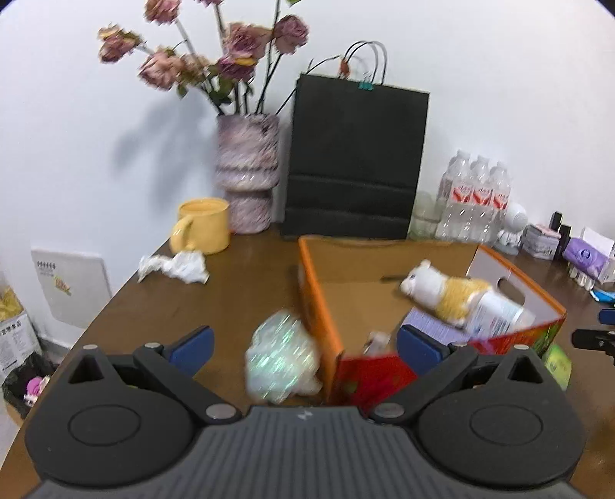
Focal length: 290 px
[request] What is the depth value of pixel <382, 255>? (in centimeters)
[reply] It's about 43.1 centimeters away.
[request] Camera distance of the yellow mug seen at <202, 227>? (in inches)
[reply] Around 18.2 inches.
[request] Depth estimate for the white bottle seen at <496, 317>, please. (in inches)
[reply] The camera is 11.1 inches from the white bottle seen at <496, 317>.
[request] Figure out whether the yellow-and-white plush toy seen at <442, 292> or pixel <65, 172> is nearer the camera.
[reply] The yellow-and-white plush toy seen at <442, 292> is in front.
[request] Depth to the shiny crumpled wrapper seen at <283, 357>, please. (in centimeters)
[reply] It's about 21.7 centimeters away.
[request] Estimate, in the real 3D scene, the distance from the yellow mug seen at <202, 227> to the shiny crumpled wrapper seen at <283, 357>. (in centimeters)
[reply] roughly 31.9 centimeters
